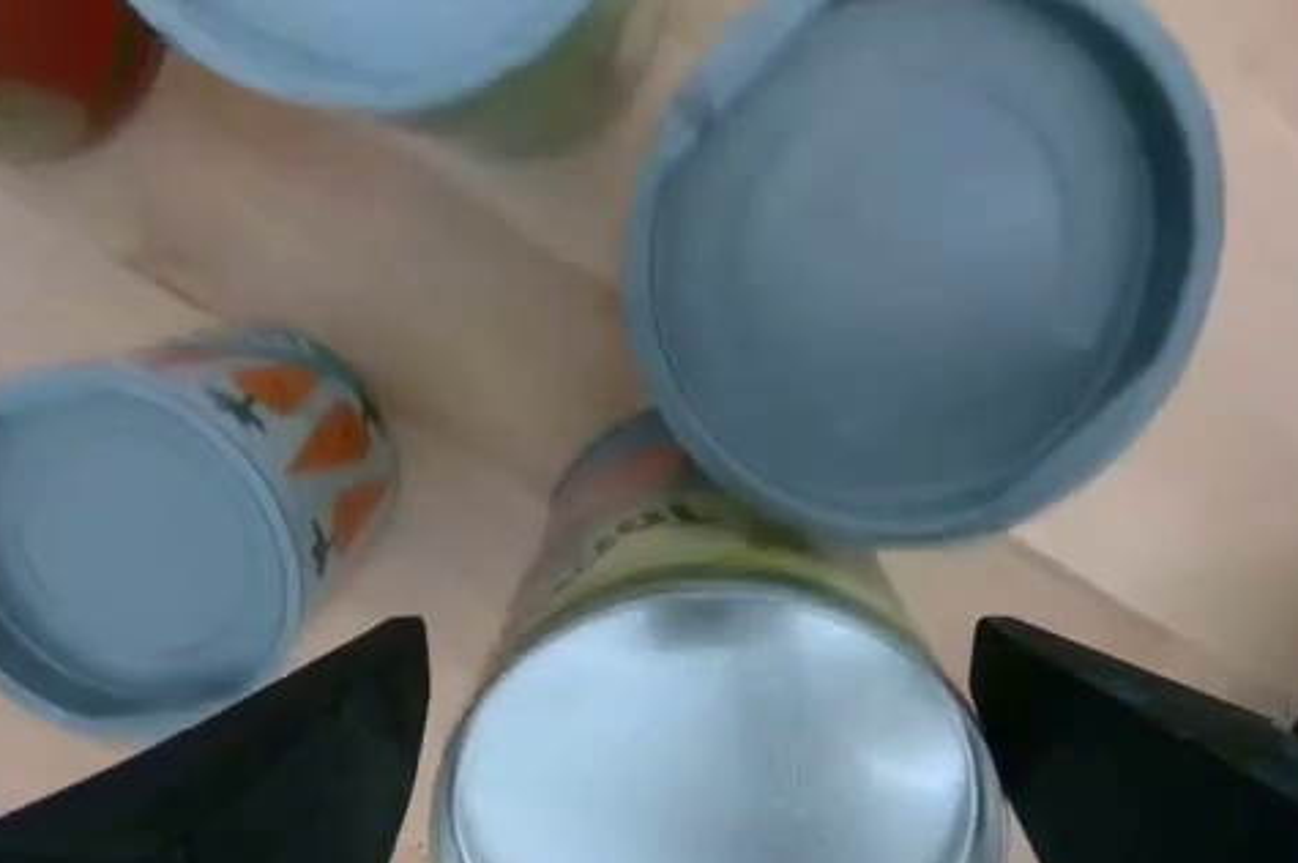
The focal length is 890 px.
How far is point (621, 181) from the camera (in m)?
0.17
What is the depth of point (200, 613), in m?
0.14
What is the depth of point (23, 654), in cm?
14.4
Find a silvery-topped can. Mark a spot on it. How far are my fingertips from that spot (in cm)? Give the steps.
Where the fingertips would meet: pixel (716, 649), depth ≈ 10.9 cm
Silvery-topped can: pixel (706, 779), depth ≈ 9.3 cm
Forward = object depth − fingertip depth = 9.3 − 10.9 = -1.6 cm
Right of the fingertips ≈ -0.3 cm
Down from the fingertips ≈ 1.1 cm
Straight-line distance = √(forward² + right² + down²) = √((-1.6)² + (-0.3)² + 1.1²) = 2.0 cm
